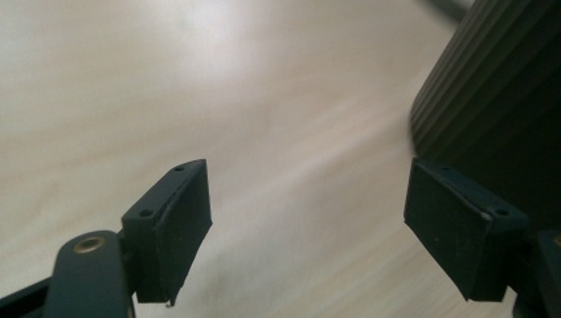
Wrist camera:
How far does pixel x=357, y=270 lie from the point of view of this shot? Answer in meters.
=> Pixel x=357, y=270 sits about 0.142m away.
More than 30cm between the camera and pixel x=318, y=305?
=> No.
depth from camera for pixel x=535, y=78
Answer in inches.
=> Somewhere near 4.4in.
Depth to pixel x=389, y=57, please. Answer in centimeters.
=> The depth is 23.7cm.
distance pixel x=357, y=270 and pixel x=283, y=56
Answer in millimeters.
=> Straight line: 159mm.
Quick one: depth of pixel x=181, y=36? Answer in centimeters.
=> 21.6cm or so.
